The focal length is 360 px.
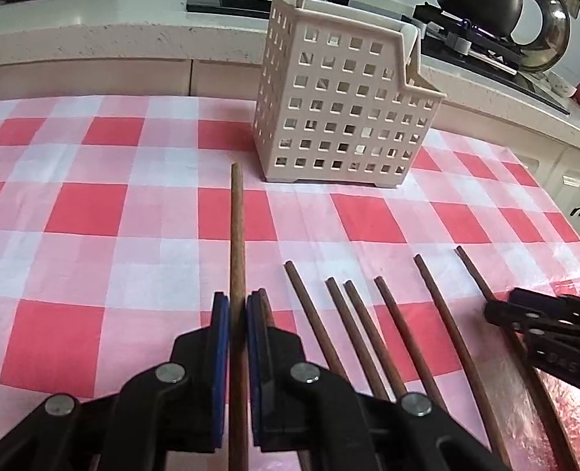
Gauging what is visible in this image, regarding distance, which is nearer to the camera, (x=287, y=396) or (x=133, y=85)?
(x=287, y=396)

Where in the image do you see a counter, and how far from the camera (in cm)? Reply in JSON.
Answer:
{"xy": [100, 26], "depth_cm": 27.9}

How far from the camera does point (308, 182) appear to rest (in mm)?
314

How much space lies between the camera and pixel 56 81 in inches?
12.56

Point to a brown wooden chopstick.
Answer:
[237,241]

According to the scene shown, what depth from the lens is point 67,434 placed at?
0.051 m

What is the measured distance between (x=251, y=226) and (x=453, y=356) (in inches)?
6.76

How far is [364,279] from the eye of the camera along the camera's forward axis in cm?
24.9

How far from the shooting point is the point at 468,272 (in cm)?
28.1

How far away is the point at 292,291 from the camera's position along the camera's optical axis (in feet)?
0.744

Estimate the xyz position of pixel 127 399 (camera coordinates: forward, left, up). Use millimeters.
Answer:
(63, 32, -35)

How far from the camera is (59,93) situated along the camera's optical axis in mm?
332

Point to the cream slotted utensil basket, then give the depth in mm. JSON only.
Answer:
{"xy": [342, 107], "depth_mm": 262}

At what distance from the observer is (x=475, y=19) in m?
0.587

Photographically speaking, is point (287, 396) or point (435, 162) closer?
point (287, 396)

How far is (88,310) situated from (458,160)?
45.3cm

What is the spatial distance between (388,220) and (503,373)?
16.1 centimetres

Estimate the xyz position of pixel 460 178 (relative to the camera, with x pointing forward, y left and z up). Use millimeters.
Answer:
(398, -209, 65)

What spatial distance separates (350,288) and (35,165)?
27.5 cm

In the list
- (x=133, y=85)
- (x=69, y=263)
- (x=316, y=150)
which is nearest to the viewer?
(x=69, y=263)
